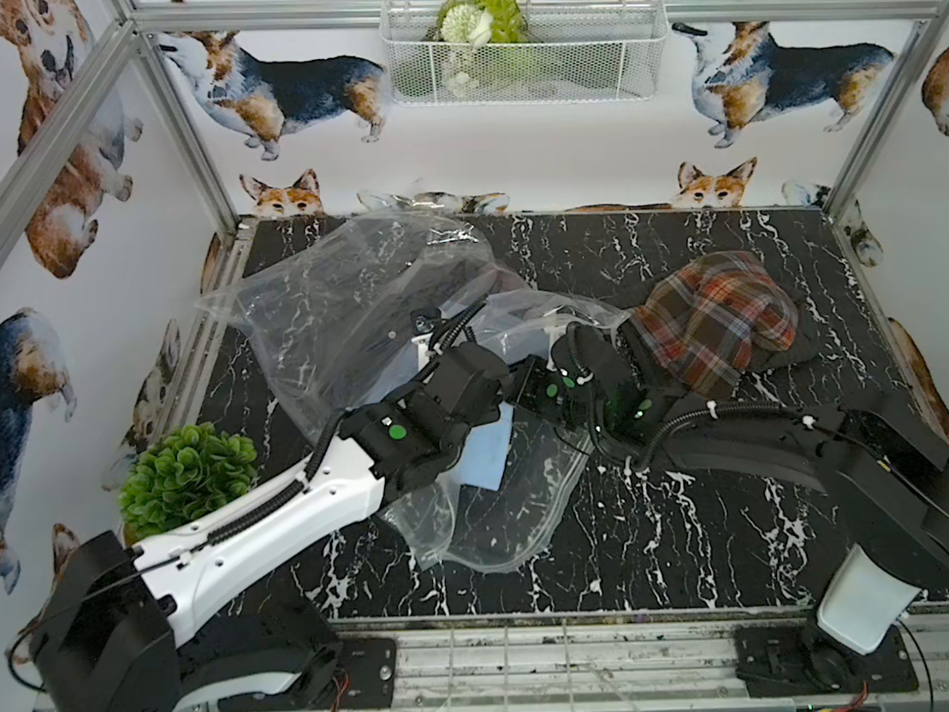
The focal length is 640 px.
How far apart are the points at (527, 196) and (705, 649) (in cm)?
80.3
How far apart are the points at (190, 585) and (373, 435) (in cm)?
17.7
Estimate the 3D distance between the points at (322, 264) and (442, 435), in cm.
64.9
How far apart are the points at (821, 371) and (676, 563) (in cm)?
40.4
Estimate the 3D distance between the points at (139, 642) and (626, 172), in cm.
103.1
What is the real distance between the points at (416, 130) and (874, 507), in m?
0.905
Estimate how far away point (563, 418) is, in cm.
74.6
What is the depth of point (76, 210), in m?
0.825
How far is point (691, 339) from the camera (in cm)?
96.5
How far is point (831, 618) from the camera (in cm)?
63.3
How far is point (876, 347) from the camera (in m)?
1.052
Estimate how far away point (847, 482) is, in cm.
46.2
